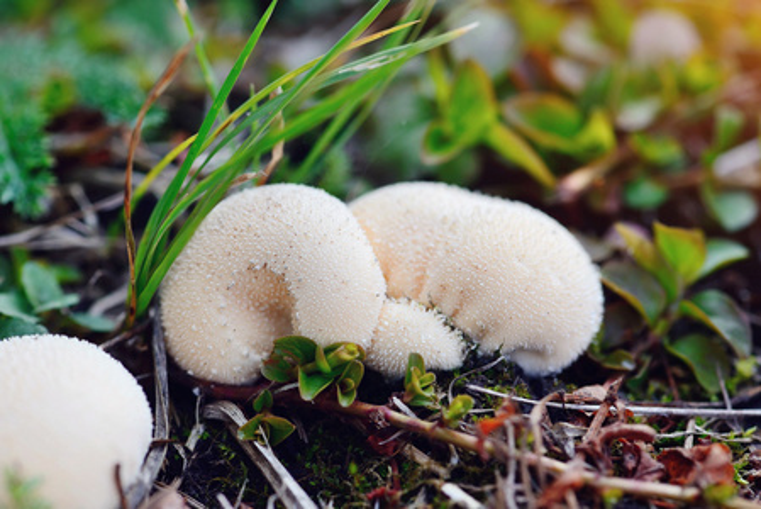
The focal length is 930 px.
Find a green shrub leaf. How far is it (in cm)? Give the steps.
Position in the image: (517, 153)
Opposite edges: (488, 129), (553, 182)
Size in pixels = √((553 - 488)² + (182 - 129)²) = 84 px
Actual size ≈ 1.6 cm
Distance = focal length × actual size / size in pixels = 930 × 1.6 / 84 = 17.7 cm
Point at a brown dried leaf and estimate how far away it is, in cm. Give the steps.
Position in the image: (699, 465)
Opposite edges: (658, 460), (733, 467)
Size in pixels = √((733 - 658)² + (467 - 460)²) = 75 px
Actual size ≈ 1.0 cm
Distance = focal length × actual size / size in pixels = 930 × 1.0 / 75 = 12.4 cm
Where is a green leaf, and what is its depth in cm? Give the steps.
Position in the image: (560, 124)
Opposite edges: (505, 104), (614, 145)
Size in pixels = √((614 - 505)² + (145 - 104)²) = 116 px
Actual size ≈ 2.3 cm
Distance = focal length × actual size / size in pixels = 930 × 2.3 / 116 = 18.4 cm
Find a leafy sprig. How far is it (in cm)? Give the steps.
Position in the image: (677, 297)
Opposite edges: (626, 224), (727, 372)
Size in pixels = √((727 - 626)² + (372 - 224)²) = 179 px
Actual size ≈ 3.1 cm
Distance = focal length × actual size / size in pixels = 930 × 3.1 / 179 = 16.1 cm
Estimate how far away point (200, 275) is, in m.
0.142
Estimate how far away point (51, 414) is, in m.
0.123
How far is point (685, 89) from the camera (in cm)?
20.2
